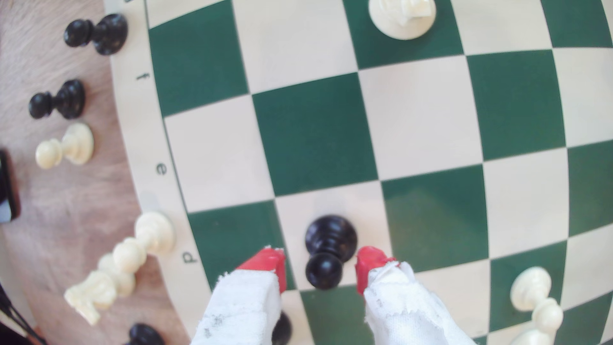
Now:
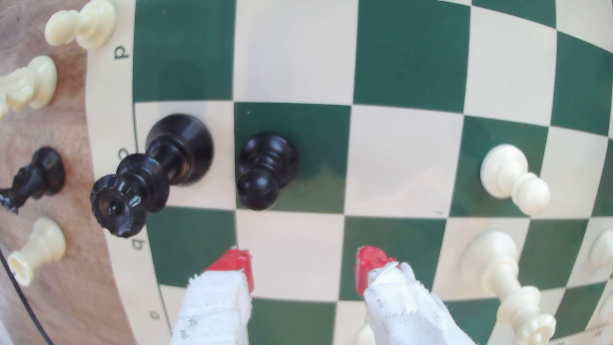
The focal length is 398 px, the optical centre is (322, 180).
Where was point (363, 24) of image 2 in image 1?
[391, 212]
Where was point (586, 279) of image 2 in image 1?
out of view
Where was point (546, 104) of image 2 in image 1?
[562, 223]
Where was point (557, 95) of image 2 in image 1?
[572, 210]
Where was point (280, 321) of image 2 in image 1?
out of view
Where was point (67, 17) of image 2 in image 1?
[130, 251]
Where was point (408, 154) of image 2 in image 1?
[447, 300]
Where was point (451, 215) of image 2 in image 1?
[490, 330]
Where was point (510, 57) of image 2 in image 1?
[525, 197]
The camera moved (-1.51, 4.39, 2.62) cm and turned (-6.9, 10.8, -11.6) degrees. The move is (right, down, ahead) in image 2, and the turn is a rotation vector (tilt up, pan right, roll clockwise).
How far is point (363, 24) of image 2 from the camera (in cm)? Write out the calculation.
In image 1: (391, 212)
Lens distortion: too large to triangulate
Depth by eye ≈ 11.0 cm
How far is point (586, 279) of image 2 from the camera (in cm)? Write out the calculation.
In image 1: out of view, so can't triangulate
Depth by eye ≈ 14.6 cm
